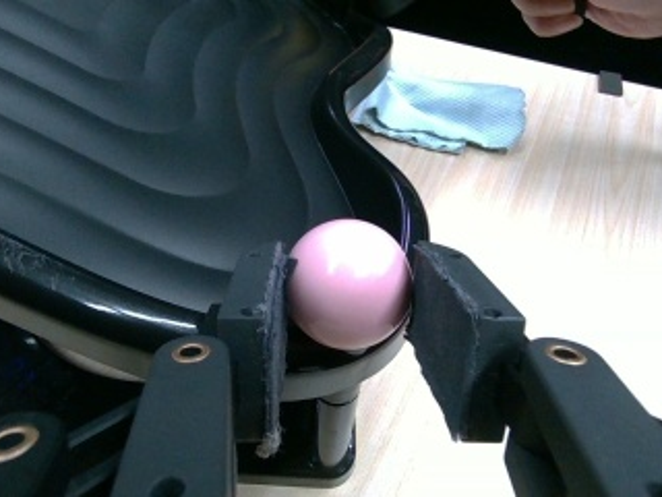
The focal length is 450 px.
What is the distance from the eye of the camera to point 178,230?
0.517 ft

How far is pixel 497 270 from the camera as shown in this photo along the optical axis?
291 mm

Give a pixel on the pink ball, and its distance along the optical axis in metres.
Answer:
[348,282], 0.090 metres

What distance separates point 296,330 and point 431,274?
33 mm

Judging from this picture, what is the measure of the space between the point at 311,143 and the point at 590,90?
1.263 ft

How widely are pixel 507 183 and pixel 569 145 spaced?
0.09 meters

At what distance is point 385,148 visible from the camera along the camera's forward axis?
376 millimetres

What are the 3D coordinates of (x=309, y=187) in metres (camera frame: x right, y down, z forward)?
(-0.010, -0.026, 0.195)

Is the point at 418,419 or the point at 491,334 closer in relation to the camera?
the point at 491,334

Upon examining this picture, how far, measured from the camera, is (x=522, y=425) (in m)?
0.07

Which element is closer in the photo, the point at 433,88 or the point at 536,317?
the point at 536,317

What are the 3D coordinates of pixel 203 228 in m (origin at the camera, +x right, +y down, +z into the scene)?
(-0.047, -0.007, 0.163)

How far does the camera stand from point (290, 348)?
10.0cm

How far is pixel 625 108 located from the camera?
0.44 m

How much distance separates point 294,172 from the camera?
196 millimetres

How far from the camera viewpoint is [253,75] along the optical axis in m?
0.22

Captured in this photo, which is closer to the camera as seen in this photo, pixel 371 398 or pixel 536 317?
pixel 371 398

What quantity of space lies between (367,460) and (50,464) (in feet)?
0.60
